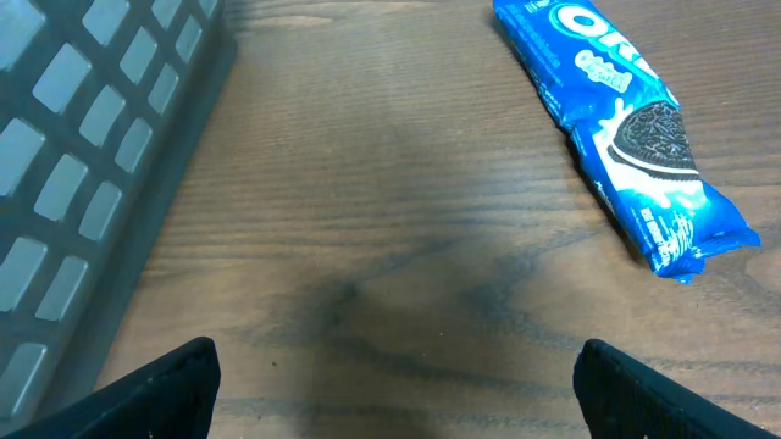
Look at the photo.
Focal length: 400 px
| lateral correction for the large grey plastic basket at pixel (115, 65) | left |
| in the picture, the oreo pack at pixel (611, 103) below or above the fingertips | above |
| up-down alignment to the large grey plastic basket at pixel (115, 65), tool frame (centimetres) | up 5.8 |
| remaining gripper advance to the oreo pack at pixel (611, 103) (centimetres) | 13.0 |
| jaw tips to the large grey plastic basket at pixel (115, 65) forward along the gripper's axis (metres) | 0.110 |
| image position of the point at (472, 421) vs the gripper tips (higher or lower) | lower |
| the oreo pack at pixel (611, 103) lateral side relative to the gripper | right |
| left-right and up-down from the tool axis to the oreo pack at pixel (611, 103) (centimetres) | right 10.9, then up 3.8 |
